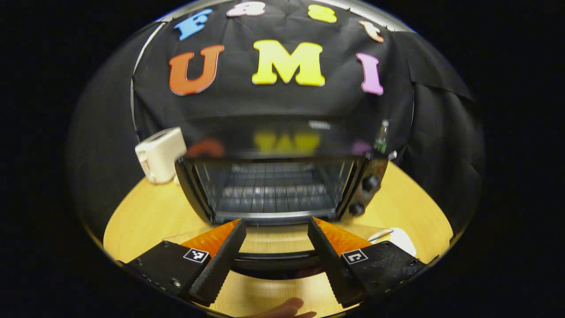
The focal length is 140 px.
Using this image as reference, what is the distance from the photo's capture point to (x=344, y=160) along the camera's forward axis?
0.17 meters

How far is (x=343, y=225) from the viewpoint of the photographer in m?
0.25

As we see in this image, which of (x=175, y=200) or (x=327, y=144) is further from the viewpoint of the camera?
(x=175, y=200)

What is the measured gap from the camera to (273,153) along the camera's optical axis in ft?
0.55

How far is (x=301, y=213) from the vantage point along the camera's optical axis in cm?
24.6

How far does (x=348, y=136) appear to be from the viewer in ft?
0.82

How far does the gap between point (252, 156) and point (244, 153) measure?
0.045 feet

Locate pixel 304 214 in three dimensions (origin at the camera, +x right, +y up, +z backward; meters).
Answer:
(0.045, -0.111, -0.243)

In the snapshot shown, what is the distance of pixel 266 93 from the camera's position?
1.718 ft

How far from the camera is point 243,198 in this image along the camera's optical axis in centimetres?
28.0

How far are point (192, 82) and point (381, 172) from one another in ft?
2.48

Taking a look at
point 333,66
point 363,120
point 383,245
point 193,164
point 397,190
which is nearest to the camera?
point 383,245

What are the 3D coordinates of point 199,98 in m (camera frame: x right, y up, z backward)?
(-0.363, 0.320, -0.490)

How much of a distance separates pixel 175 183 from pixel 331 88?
2.474 feet

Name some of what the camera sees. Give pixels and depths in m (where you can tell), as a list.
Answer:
- water bottle [380, 139]
- white toaster [160, 153]: 0.314 m
- dark handle [278, 265]
- black electric oven [273, 185]: 0.320 m

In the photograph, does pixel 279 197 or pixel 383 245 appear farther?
pixel 279 197

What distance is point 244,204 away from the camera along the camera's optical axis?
26.3 centimetres

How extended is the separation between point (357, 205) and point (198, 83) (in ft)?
2.43
